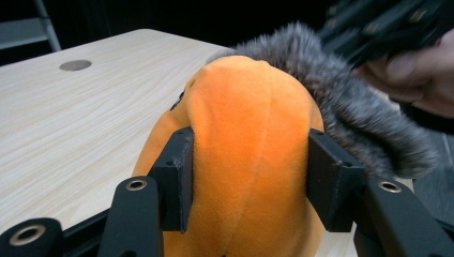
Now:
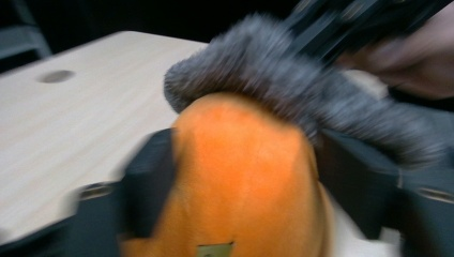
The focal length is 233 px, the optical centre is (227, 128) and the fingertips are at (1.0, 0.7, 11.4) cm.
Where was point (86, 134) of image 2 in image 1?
[104, 120]
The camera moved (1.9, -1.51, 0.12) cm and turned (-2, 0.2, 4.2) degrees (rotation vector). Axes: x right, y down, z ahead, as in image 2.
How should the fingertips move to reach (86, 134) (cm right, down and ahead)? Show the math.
Match in image 1: (104, 120)
Lens distortion: small
Corrected for the turn = (104, 120) rotated by (2, -0.2, -4.2) degrees = (102, 121)
Disparity in x = 102 - 86 = 16 px
Pixels from centre = 102 - 227 = -125 px
Depth = (focal length × move right - pixels from centre × move ahead) / disparity = (233 × 1.9 - (-125) × 0.12) / 16 = (442.7 - (-15)) / 16 = 457.7 / 16 = 28.6 cm
Right of the camera = (x - centre x) × depth / focal length = (86 - 227) × 28.6 / 233 = -17.3 cm
Down from the camera = (y - centre y) × depth / focal length = (134 - 128) × 28.6 / 233 = 0.7 cm
Offset = (right, down, depth) - fingertips = (-17.3, 0.7, 28.6) - (1.0, 0.7, 11.4) = (-18.3, 0.0, 17.2) cm
Is that point where the fingertips would close? no
